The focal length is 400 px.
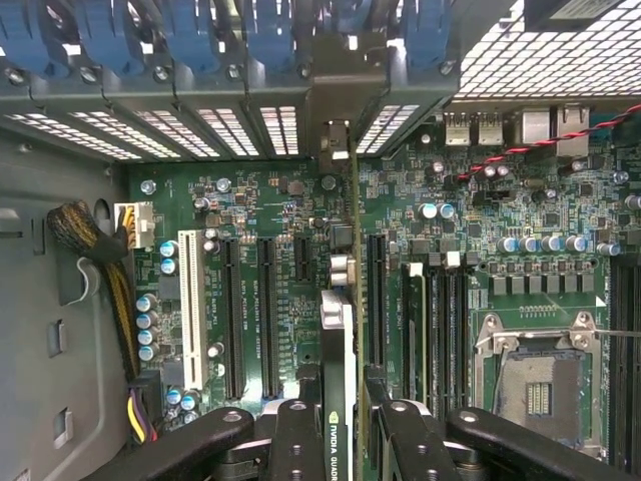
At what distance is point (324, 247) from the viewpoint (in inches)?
8.75

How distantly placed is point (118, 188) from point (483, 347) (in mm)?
224

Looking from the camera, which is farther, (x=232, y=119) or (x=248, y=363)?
(x=248, y=363)

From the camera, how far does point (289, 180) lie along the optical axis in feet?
0.724

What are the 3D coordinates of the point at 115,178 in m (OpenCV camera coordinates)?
(-0.110, -0.036, 0.212)

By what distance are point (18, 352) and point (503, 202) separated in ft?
0.781

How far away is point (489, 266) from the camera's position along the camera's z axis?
226 millimetres

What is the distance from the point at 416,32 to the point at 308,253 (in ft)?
0.451

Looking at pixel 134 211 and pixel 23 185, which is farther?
pixel 134 211

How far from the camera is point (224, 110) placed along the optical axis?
5.05 inches

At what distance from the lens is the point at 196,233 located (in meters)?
0.209

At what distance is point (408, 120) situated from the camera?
0.483 ft

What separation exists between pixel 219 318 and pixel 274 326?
31 mm

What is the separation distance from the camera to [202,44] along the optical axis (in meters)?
0.099

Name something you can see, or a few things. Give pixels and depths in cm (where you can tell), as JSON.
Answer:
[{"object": "empty silver processor socket", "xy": [541, 377], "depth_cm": 22.8}, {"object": "green motherboard", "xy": [482, 199], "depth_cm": 22.2}, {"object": "gpu", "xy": [341, 330]}]

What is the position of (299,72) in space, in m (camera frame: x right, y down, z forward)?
(-0.006, -0.049, 0.111)

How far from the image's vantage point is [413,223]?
224 mm
